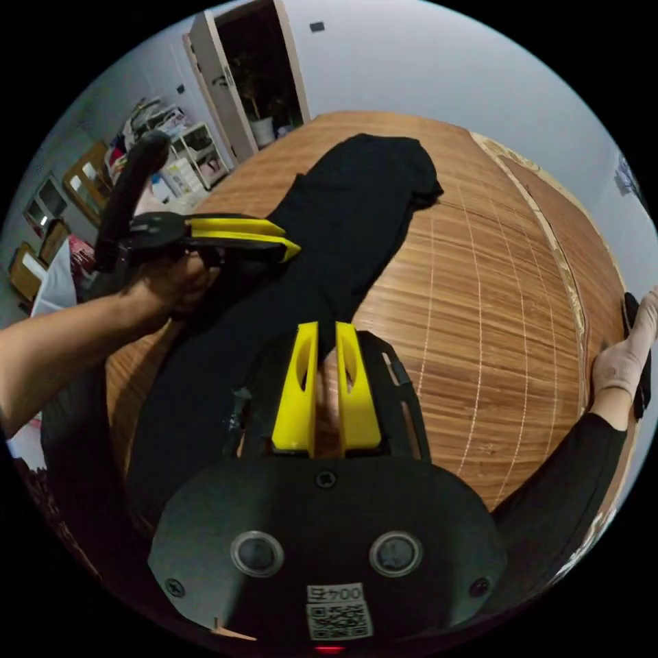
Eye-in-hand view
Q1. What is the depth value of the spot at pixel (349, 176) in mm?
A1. 259 mm

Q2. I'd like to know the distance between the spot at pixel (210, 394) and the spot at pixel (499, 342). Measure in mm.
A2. 304 mm

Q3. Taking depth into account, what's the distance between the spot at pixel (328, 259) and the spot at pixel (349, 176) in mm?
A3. 195 mm

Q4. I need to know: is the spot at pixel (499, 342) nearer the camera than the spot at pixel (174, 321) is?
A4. yes

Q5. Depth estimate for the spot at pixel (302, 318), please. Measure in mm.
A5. 181 mm

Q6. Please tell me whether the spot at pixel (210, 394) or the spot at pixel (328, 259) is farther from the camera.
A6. the spot at pixel (328, 259)

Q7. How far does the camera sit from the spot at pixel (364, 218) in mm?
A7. 219 mm

